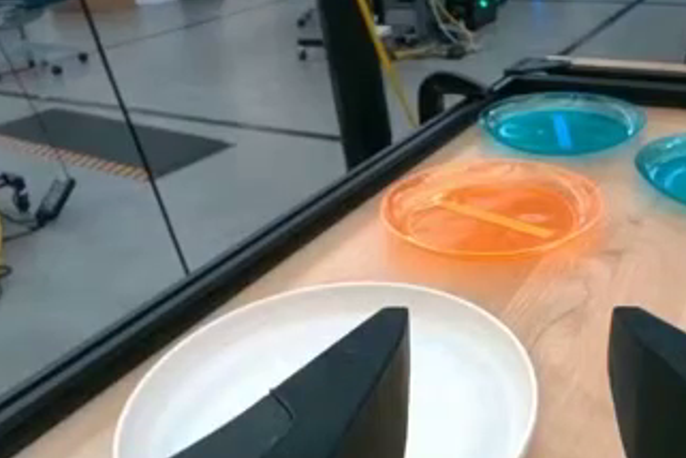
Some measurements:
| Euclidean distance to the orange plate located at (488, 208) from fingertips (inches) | 16 |
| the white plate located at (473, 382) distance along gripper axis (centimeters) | 20 |
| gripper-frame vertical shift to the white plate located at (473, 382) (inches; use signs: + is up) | -5 |
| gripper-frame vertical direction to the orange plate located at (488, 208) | down |
